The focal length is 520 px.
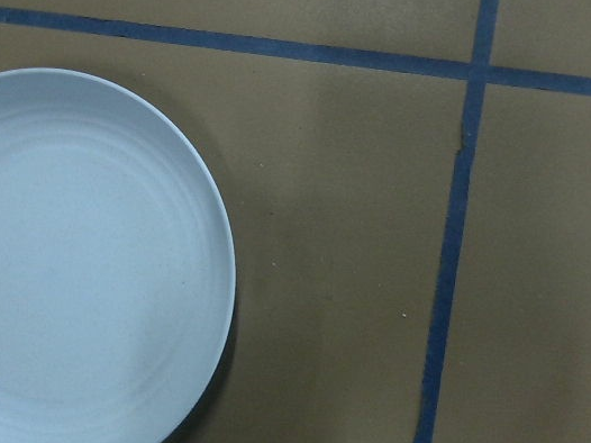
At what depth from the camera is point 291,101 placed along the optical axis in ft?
0.99

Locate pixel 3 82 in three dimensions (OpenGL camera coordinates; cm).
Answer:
(-16.4, 7.8, -28.9)

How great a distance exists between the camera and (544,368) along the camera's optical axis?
286 mm

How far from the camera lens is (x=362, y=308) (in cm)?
29.4

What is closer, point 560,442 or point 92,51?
point 560,442

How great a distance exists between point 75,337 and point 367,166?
7.71 inches

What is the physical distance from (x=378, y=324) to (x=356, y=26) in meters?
0.17

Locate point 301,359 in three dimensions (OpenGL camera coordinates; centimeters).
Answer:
(0.3, -7.8, -29.5)

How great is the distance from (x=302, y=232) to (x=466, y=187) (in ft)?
0.31

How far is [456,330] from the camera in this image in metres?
0.29

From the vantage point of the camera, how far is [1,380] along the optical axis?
0.30m

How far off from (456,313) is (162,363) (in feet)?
0.55

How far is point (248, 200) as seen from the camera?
0.30 meters

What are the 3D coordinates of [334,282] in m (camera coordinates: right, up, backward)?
(0.022, -0.035, -0.296)

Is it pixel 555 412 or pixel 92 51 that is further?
pixel 92 51

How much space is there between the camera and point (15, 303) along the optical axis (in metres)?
0.30

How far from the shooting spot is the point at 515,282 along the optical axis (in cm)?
28.9

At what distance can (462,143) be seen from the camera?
29.5 centimetres

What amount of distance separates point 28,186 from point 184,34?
0.13m

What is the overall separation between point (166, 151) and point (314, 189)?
8.6 cm
